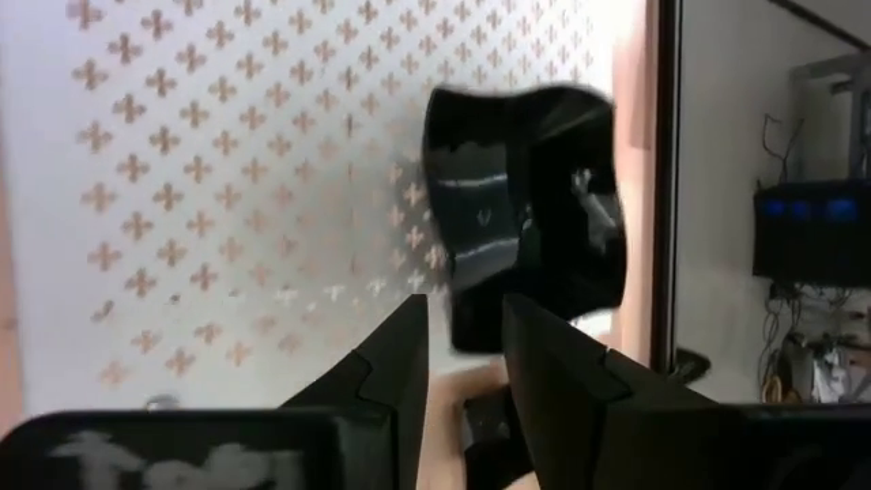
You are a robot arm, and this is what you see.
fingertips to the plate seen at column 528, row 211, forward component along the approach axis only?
6.4 cm

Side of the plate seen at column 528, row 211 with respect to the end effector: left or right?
right

